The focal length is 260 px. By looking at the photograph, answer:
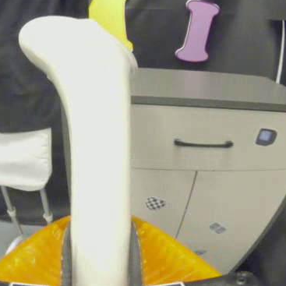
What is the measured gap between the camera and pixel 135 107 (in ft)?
1.376

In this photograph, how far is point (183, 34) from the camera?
0.883 m

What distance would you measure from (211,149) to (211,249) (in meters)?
0.357

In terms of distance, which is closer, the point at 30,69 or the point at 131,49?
the point at 30,69

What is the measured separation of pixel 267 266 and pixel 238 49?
96.3 cm

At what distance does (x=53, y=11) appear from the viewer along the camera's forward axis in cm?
42.4

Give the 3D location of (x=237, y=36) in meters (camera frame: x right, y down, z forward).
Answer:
(0.394, -0.470, 0.893)

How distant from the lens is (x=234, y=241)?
611 millimetres

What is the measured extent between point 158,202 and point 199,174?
0.109m

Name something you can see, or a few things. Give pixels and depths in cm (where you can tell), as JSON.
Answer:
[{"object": "grey cabinet", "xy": [222, 145], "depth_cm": 45.8}, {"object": "white garment steamer", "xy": [91, 145]}]

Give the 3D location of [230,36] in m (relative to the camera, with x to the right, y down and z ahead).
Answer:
(0.366, -0.475, 0.900)

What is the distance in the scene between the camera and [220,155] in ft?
1.568

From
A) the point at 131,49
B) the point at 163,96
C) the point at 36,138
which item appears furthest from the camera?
the point at 131,49

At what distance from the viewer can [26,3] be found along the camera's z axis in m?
0.410

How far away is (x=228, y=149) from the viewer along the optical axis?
473 mm

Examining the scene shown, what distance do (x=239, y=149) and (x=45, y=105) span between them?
40.5cm

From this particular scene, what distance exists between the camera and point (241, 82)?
1.926 ft

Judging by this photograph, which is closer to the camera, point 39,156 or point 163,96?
point 163,96
